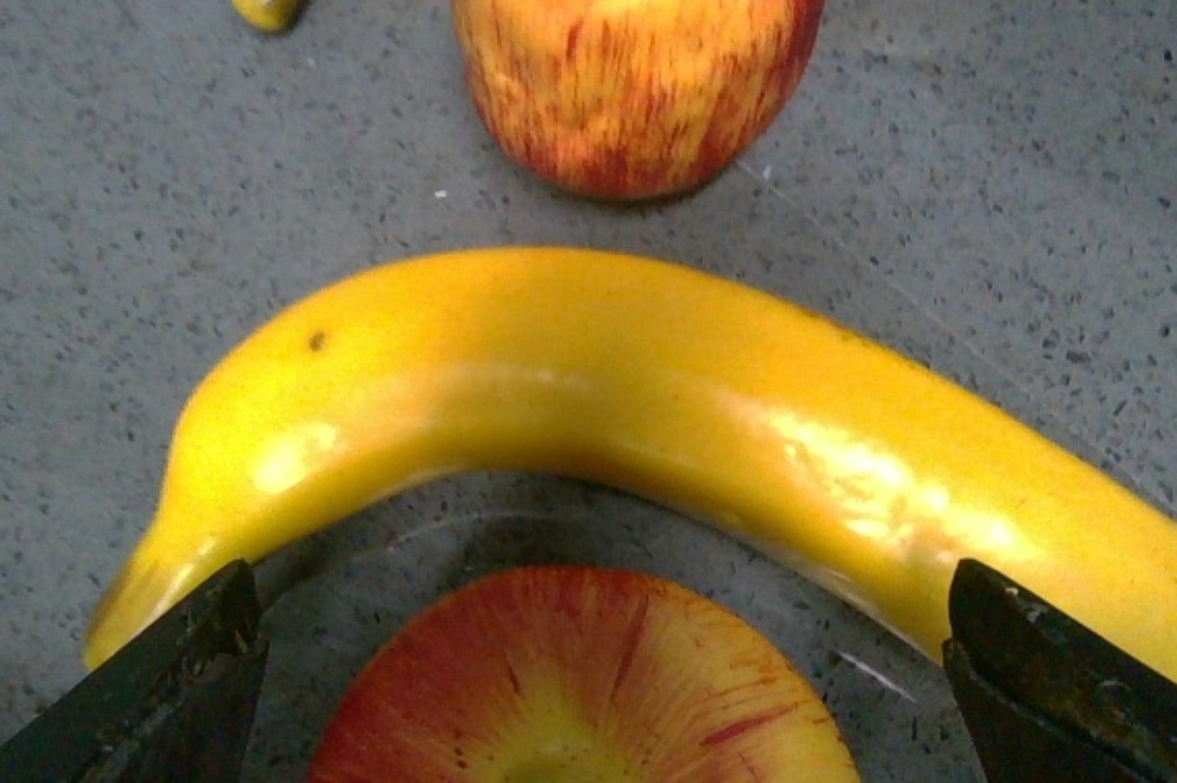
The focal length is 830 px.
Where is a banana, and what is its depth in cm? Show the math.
Location: (676, 386)
Edges: (171, 455), (1091, 466)
Apparent size = √((1091 - 171)² + (466 - 455)²) = 920 px
Physical size ≈ 14.7 cm
Depth = focal length · physical size / apparent size = 830 · 14.7 / 920 = 13.3 cm
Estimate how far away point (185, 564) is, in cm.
13.8
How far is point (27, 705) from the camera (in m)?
0.153
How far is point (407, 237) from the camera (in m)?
0.183
